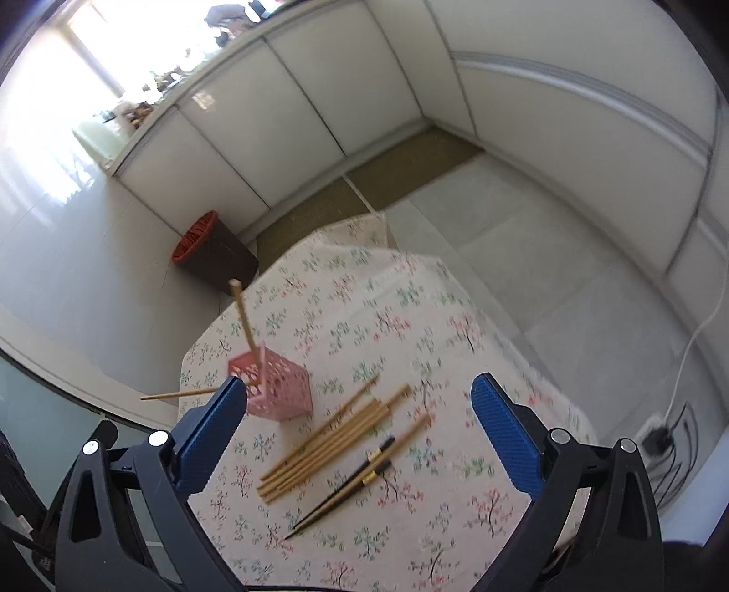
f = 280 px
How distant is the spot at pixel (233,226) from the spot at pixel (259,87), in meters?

0.634 meters

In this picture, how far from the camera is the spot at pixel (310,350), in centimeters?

42.6 centimeters

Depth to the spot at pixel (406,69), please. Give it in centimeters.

82.6 centimeters

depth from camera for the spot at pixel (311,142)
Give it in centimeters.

100.5 centimeters

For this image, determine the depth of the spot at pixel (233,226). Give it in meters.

1.160 meters

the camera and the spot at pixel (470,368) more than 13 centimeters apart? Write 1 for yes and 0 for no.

1

